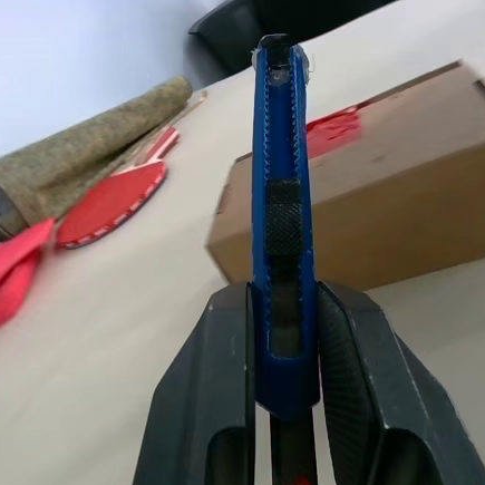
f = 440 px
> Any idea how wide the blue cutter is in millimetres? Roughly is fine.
14 mm
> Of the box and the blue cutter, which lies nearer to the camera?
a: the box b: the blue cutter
b
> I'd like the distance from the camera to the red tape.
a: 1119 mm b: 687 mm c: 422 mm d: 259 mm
d
